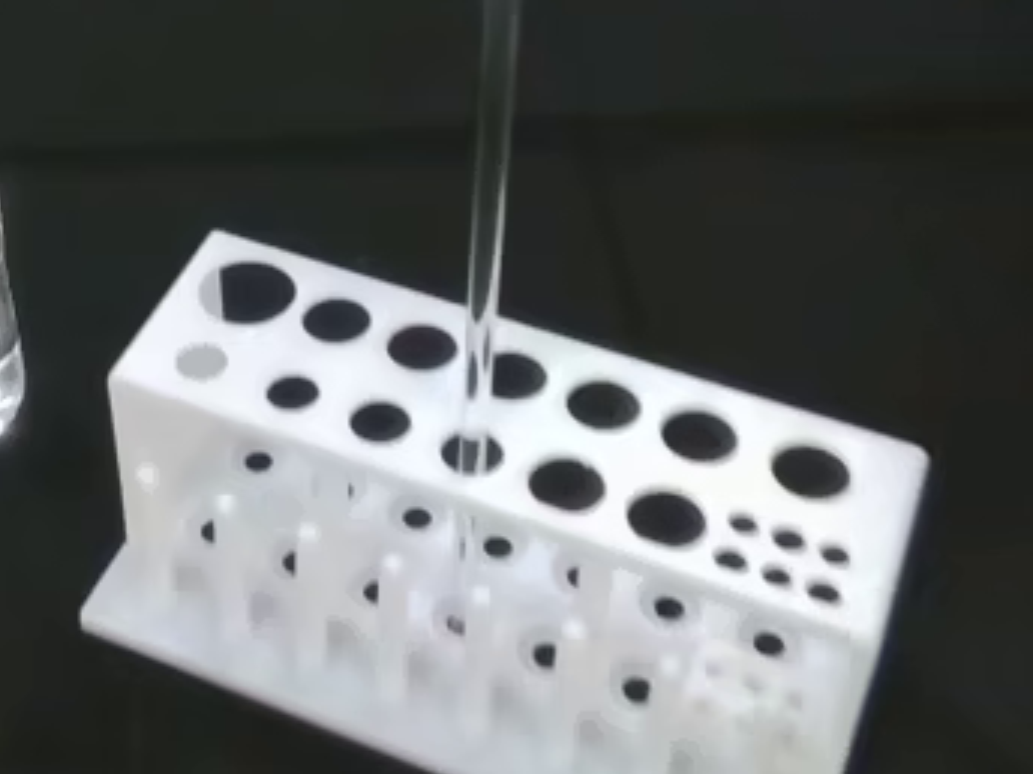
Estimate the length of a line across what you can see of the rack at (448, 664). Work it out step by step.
True size ≈ 22.8 cm
Edge pixels: (117, 450), (869, 680)
Apparent size = √((869 - 117)² + (680 - 450)²) = 786 px
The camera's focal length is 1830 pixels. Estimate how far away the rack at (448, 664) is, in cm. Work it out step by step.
Depth = focal length × true size / apparent size = 1830 × 22.8 / 786 = 53.1 cm
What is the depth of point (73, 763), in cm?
55.2
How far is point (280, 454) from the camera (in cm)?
53.9
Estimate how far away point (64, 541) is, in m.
0.613
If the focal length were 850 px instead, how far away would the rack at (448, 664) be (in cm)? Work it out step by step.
Depth = focal length × true size / apparent size = 850 × 22.8 / 786 = 24.7 cm
